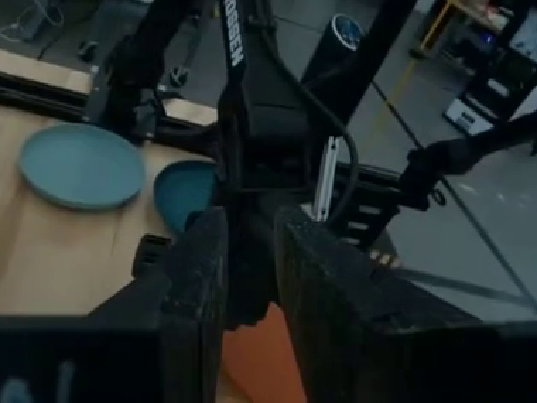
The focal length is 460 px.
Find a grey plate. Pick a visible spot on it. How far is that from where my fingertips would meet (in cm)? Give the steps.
Where the fingertips would meet: at (257, 233), depth ≈ 11.0 cm
Grey plate: at (81, 167), depth ≈ 69.4 cm
Ahead = object depth - fingertip depth = 69.4 - 11.0 = 58.4 cm
Right of the fingertips ≈ -21.3 cm
Down from the fingertips ≈ 0.3 cm
Straight-line distance = sqrt(ahead^2 + right^2 + down^2) = sqrt(58.4^2 + (-21.3)^2 + 0.3^2) = 62.2 cm
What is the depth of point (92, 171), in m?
0.69
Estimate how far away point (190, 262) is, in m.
0.08
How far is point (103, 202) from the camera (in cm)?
63.0
